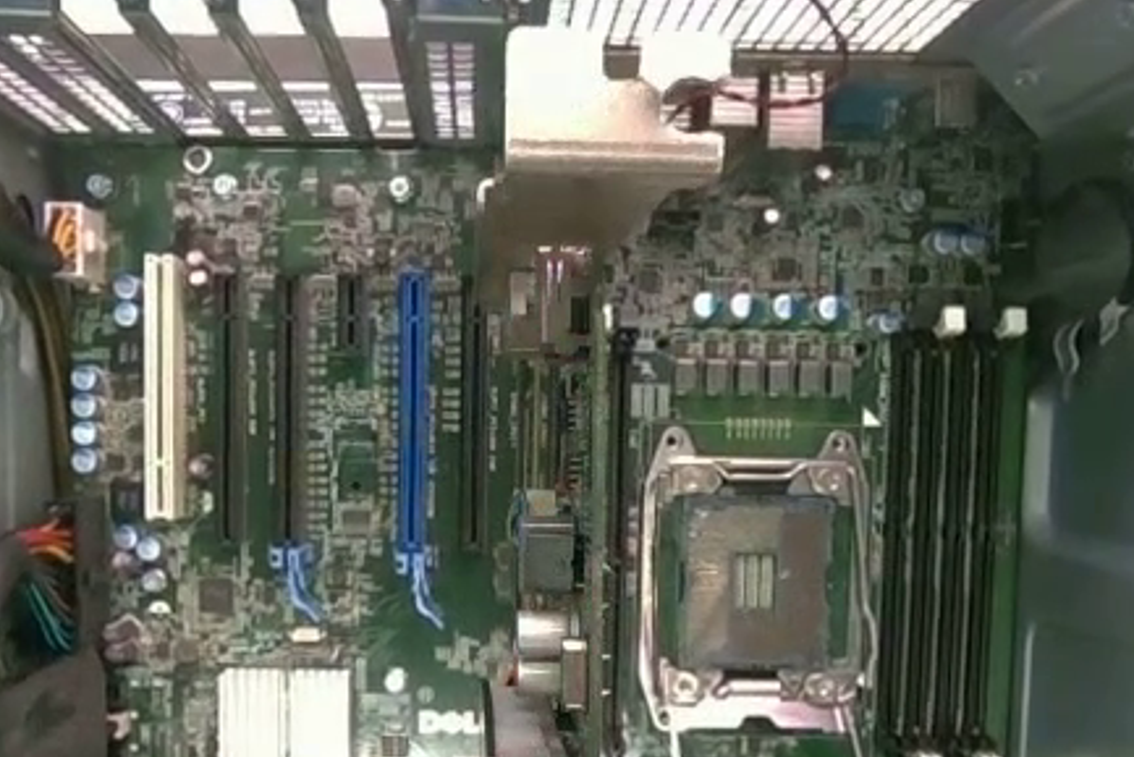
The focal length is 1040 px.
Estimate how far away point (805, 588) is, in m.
0.349
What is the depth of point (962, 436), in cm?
34.5
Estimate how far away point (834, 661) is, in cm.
35.0
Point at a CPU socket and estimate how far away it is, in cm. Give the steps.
Pixel: (752, 543)
Endpoints: (752, 715), (756, 455)
Size in pixels = sqrt((756 - 752)^2 + (715 - 455)^2) = 260 px
True size: about 8.7 cm
Distance = focal length * true size / size in pixels = 1040 * 8.7 / 260 = 34.8 cm
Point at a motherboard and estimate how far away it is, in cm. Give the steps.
Pixel: (734, 491)
Endpoints: (110, 508), (1013, 511)
Size in pixels = sqrt((1013 - 110)^2 + (511 - 508)^2) = 903 px
True size: about 30.6 cm
Distance = focal length * true size / size in pixels = 1040 * 30.6 / 903 = 35.2 cm
